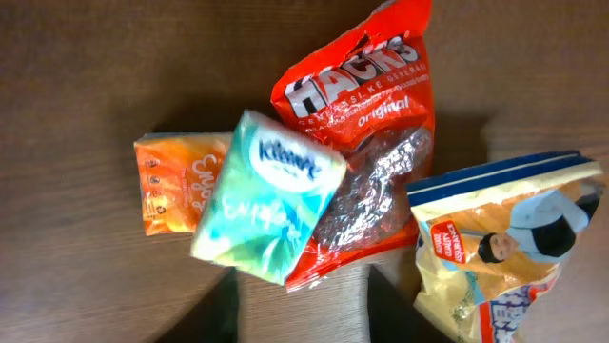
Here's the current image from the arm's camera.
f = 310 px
In the camera's frame, with x right, y down, z forward, what is the (x, y, z) position of the teal tissue pack in cm? -> (-1.0, 0.0, 13.6)
